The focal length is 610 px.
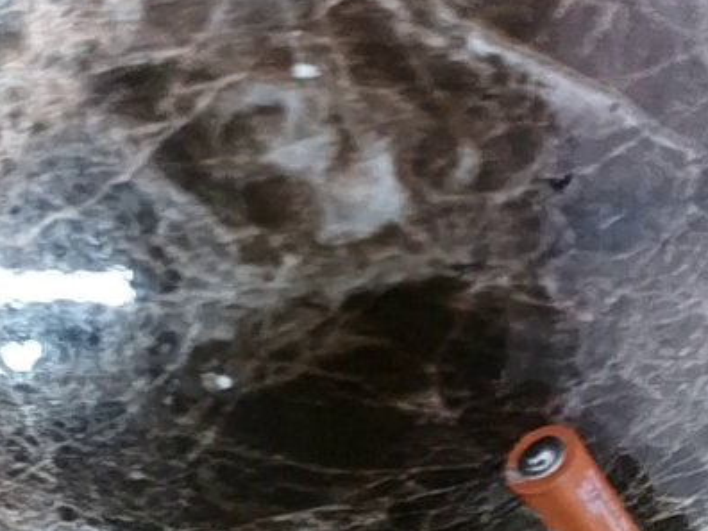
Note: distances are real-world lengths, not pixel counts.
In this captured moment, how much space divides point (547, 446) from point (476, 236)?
2.7cm

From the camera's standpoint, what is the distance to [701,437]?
7.7cm

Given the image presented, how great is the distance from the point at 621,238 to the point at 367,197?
2.9cm

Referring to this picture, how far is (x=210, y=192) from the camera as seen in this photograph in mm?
60

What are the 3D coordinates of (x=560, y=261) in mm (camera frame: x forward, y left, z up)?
(65, -23, 1)

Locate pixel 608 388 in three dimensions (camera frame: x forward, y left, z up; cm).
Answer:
(7.2, -3.2, -1.5)

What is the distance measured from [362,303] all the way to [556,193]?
0.94 inches

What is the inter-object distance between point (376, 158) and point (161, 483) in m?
0.05

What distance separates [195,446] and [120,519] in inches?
0.76

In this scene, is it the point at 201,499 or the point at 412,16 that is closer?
the point at 412,16

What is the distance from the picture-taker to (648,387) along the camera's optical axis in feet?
0.24

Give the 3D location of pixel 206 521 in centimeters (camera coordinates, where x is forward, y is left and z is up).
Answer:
(7.8, 2.0, -3.5)

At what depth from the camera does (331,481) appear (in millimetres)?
76

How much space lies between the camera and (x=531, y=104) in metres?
0.06

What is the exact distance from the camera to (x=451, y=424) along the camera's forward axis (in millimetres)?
73

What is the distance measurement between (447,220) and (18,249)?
0.05 m

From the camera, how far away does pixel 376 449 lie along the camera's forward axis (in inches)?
2.91

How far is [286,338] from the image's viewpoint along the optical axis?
0.07 m

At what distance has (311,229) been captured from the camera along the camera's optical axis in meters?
0.06

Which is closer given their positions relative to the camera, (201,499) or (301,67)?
(301,67)
